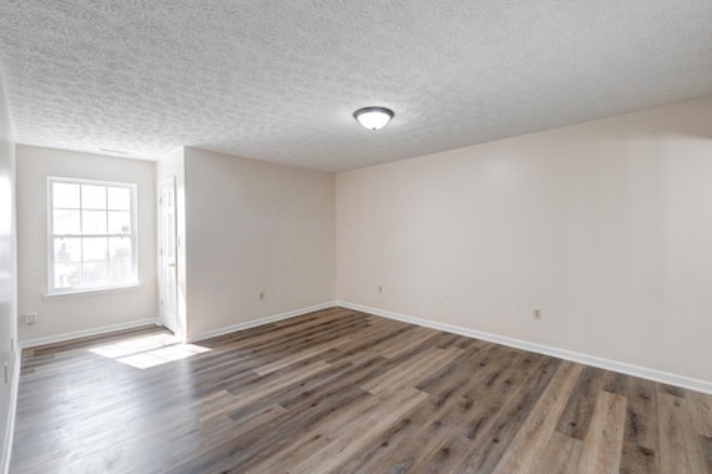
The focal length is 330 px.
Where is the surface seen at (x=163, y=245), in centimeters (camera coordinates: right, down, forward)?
(-272, 12, 494)

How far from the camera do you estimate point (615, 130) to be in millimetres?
2968

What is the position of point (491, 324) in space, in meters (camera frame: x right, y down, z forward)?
(1.70, 1.07, 3.94)

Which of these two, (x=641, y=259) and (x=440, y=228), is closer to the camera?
(x=641, y=259)

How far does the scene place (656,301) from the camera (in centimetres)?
276

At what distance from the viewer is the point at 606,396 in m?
2.57

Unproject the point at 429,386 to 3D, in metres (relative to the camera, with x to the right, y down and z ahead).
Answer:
(0.67, 1.32, 2.89)

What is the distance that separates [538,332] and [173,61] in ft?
13.5

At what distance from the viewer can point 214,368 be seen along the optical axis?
3.43m

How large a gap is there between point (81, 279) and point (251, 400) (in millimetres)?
3389

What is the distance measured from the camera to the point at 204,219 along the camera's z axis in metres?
4.41

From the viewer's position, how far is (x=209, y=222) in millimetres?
4459

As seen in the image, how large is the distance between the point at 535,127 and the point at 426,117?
127cm

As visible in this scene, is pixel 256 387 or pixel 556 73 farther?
pixel 256 387

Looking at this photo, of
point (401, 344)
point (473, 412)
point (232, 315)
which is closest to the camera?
point (473, 412)

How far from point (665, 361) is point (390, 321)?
315 centimetres

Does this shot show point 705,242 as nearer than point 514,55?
No

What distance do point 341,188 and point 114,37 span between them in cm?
417

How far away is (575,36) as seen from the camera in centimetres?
175

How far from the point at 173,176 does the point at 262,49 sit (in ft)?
10.2

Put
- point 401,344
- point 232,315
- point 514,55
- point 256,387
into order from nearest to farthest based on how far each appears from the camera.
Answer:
point 514,55
point 256,387
point 401,344
point 232,315

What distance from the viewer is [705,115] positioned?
2.50 m

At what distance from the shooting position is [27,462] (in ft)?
7.11
